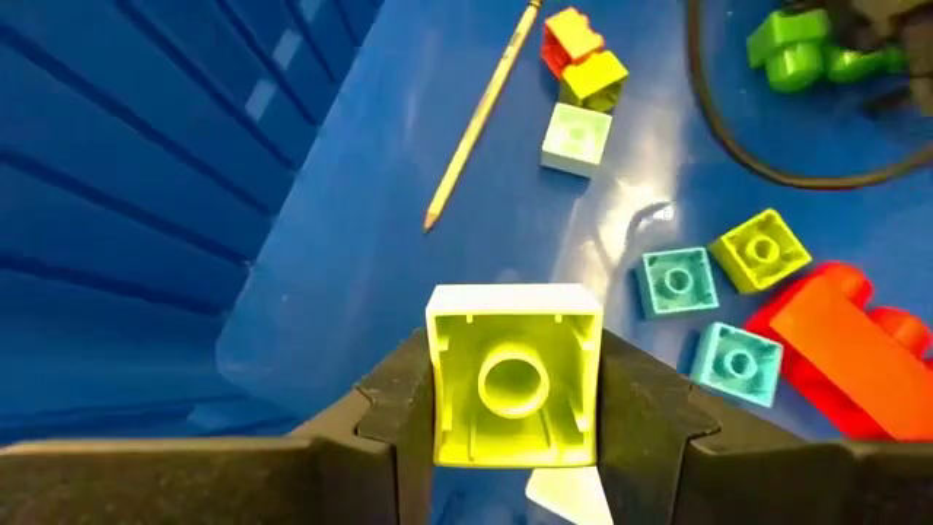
the green block at 578,129 span across: 3.2 cm
lens-to-green block at 578,129 distance: 25.9 cm
farther from viewpoint the blue block at 736,365 vs the small yellow-green hollow plastic block at 513,333: the blue block
